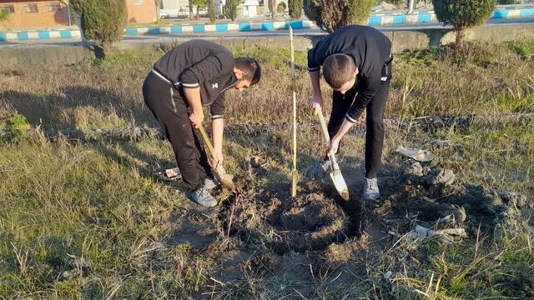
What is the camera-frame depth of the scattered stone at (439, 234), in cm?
261.5
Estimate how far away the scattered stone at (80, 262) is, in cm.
253.3
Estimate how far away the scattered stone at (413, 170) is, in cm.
343.0
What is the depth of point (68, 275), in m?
2.430
